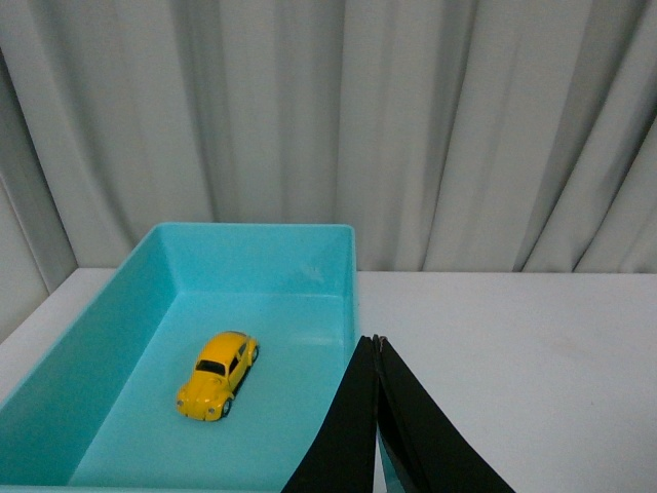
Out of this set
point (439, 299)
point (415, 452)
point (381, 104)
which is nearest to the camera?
point (415, 452)

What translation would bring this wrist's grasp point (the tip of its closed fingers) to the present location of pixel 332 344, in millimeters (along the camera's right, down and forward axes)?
(-5, 81, 356)

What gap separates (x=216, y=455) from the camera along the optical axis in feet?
1.118

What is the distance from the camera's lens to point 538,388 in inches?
16.42

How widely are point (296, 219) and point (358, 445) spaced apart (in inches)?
19.39

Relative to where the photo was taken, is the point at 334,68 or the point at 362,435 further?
the point at 334,68

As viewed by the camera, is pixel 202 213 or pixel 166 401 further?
pixel 202 213

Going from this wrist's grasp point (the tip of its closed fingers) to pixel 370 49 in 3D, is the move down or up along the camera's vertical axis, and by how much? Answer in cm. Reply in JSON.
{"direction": "up", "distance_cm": 22.9}

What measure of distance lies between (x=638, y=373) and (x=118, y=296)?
1.793 ft

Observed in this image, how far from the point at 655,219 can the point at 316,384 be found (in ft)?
1.607

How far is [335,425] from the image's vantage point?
69 mm

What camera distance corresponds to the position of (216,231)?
0.489 meters

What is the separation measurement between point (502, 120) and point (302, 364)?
13.57 inches

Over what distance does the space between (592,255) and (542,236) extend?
3.32 inches

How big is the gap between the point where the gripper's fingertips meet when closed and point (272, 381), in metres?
0.332

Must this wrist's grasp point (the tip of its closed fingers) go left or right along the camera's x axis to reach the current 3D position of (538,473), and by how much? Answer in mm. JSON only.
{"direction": "right", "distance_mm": 167}

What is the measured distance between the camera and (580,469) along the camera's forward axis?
34.3 cm

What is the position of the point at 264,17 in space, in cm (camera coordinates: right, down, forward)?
(-6.3, -23.3, 40.4)

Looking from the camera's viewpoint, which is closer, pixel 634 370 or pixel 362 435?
pixel 362 435

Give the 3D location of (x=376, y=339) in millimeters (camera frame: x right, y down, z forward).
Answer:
(11, 20, 95)

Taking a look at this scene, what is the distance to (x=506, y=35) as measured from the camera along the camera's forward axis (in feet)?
1.321

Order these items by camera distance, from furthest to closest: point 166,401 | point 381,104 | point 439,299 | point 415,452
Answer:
1. point 439,299
2. point 381,104
3. point 166,401
4. point 415,452

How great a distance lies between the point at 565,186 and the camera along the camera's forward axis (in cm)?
51.8

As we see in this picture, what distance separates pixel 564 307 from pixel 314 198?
0.354 m

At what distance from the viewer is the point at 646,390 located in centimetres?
41.7

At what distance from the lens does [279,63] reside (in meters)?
0.432

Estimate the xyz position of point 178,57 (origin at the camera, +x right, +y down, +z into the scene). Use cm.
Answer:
(-15.5, -20.2, 42.0)
